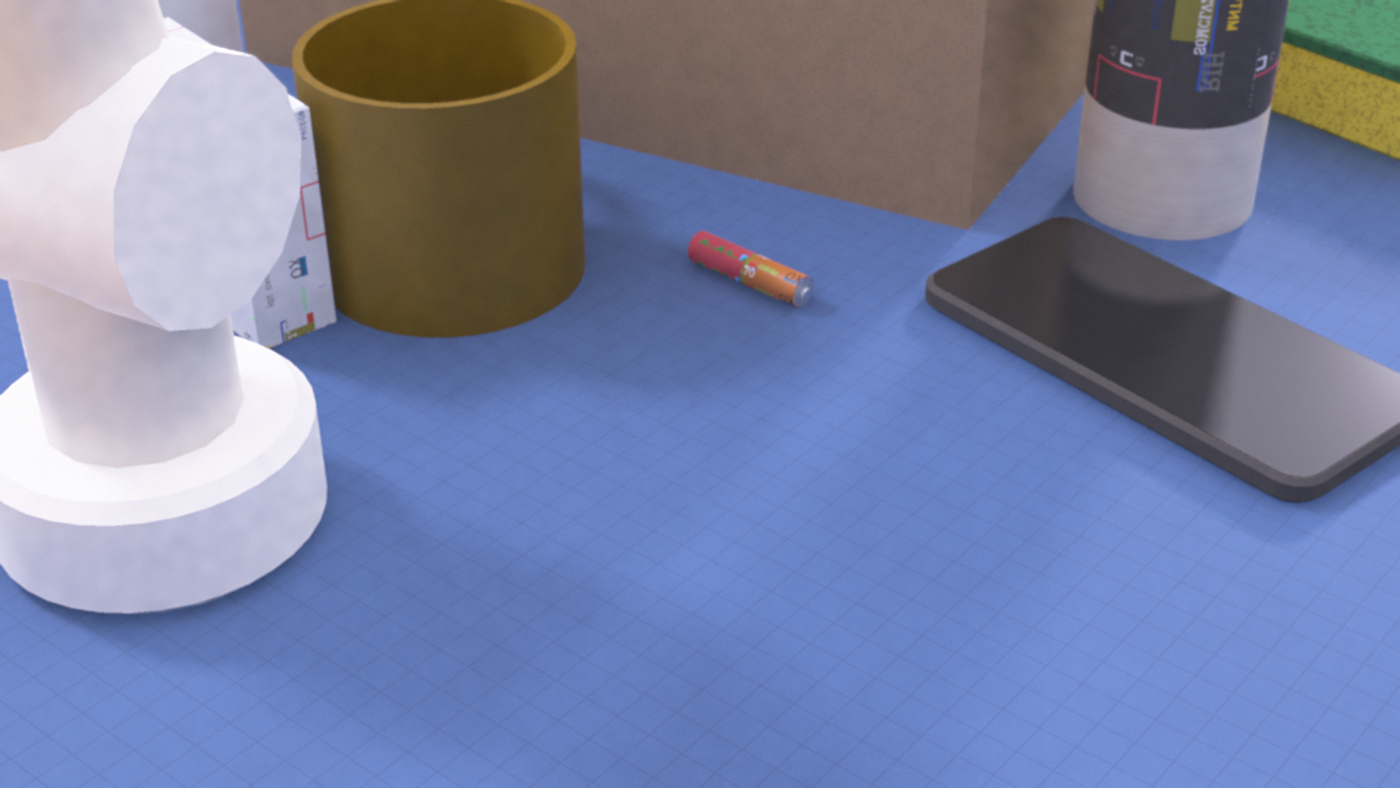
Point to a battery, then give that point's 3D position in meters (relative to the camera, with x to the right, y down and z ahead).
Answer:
(751, 269), at (0.016, -0.039, 0.604)

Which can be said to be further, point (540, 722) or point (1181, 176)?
point (1181, 176)

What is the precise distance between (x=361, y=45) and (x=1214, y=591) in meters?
0.309

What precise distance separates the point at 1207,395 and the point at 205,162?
28.1 centimetres

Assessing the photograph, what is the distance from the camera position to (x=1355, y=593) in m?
0.486

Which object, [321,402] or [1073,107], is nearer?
[321,402]

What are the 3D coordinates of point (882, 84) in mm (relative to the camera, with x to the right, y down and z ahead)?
(59, -100, 629)

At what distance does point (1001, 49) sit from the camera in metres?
0.622

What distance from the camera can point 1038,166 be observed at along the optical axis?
67.9cm

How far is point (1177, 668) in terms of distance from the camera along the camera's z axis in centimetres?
46.3

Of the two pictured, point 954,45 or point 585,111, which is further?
point 585,111

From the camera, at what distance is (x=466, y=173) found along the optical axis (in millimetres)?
558

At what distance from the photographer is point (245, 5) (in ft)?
2.441

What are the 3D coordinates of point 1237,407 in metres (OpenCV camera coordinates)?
(0.150, 0.004, 0.540)

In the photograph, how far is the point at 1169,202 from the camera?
62.8cm

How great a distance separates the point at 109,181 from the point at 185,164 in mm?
22

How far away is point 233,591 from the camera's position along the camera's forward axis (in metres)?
0.486

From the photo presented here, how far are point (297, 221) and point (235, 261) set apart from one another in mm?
116
